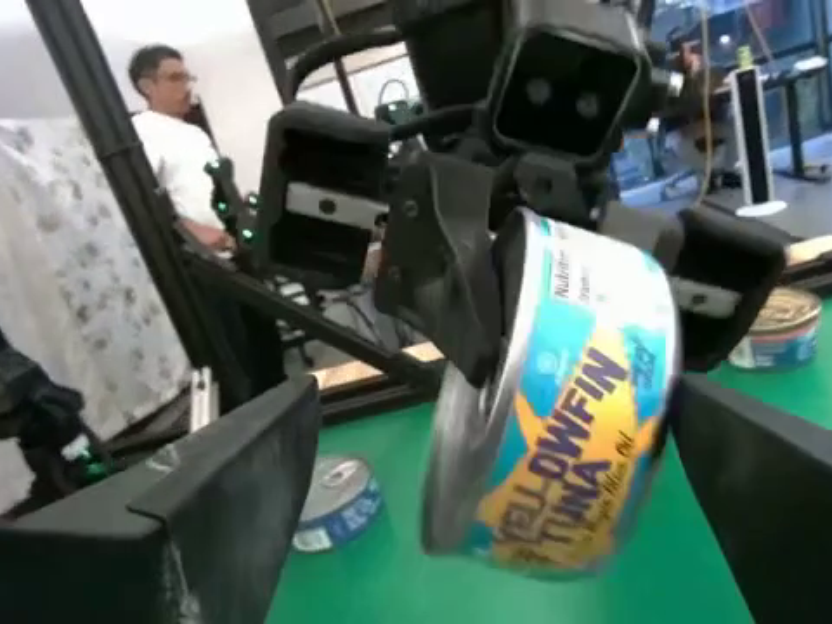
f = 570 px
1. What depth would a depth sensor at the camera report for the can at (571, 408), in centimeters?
9.9 cm
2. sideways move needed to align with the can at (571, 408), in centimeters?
1.0 cm to the right
